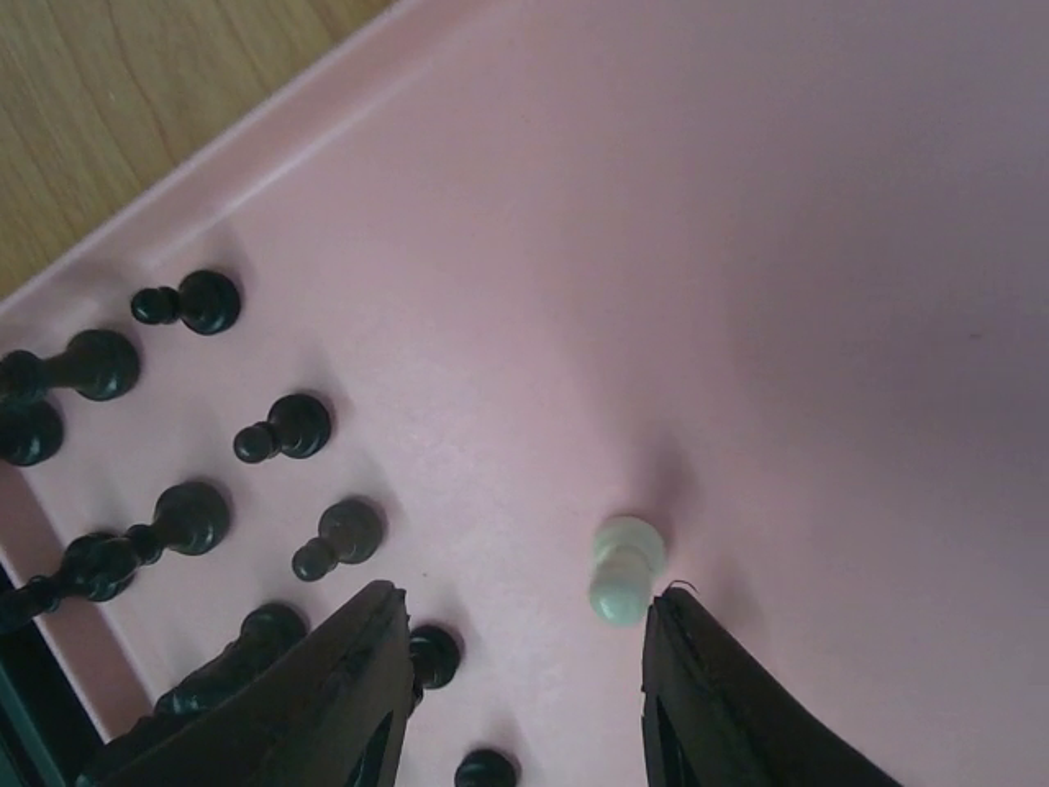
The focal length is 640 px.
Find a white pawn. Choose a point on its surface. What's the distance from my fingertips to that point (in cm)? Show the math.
Where the fingertips would meet: pixel (532, 620), depth ≈ 9.5 cm
White pawn: pixel (628, 545), depth ≈ 14.0 cm
Ahead = object depth - fingertip depth = 14.0 - 9.5 = 4.5 cm
Right of the fingertips ≈ 2.1 cm
Down from the fingertips ≈ -0.1 cm
Total distance = √(ahead² + right² + down²) = √(4.5² + 2.1² + (-0.1)²) = 5.0 cm
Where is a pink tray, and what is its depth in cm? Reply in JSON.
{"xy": [697, 266], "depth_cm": 13.0}
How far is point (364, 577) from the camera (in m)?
0.163
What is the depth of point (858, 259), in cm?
12.3
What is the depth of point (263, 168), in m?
0.145
